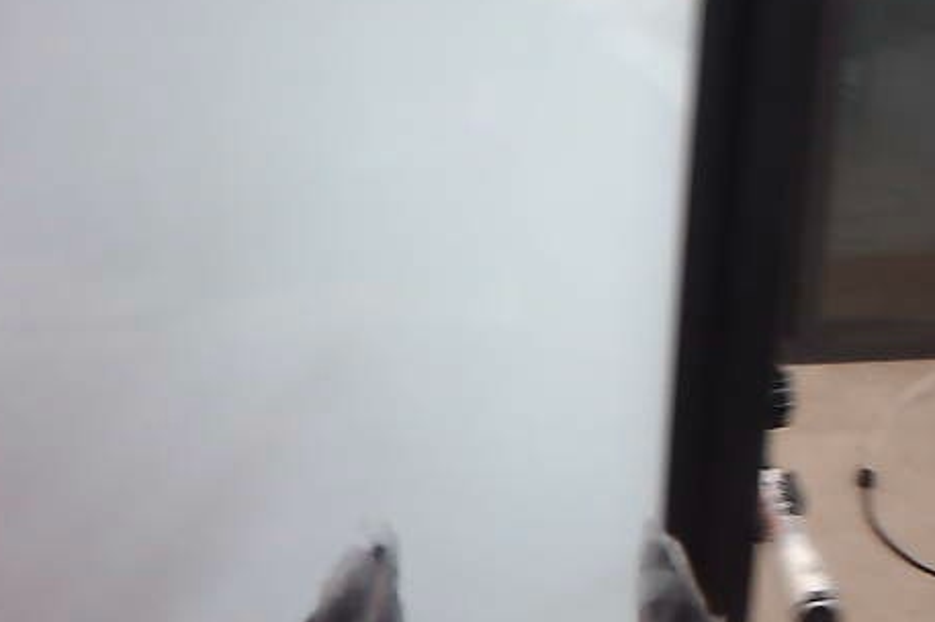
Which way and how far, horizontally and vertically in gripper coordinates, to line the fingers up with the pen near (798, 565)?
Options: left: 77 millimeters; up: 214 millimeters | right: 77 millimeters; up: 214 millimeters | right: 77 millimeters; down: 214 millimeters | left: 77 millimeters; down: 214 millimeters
right: 77 millimeters; down: 214 millimeters
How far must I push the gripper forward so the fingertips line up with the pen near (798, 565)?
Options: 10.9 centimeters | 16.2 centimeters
16.2 centimeters
